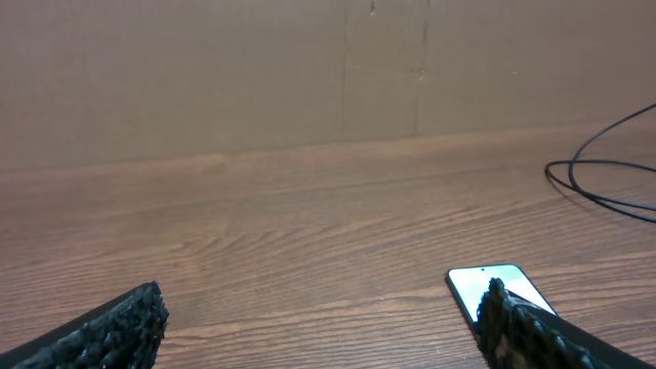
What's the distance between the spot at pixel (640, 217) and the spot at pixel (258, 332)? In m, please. Best guess: 0.474 m.
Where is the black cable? It is lying on the wood-grain surface at the right, in front of the upright panel.
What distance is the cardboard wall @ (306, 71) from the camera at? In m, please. Around 0.572 m.
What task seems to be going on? Reaching for the small flat item
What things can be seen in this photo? A wood-grain tabletop, a brownish upright panel behind it, a black cable, a small flat item with a pale top and dark sides, and two dark gripper fingers.
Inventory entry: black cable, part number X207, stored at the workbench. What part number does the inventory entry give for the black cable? The part number given is X207.
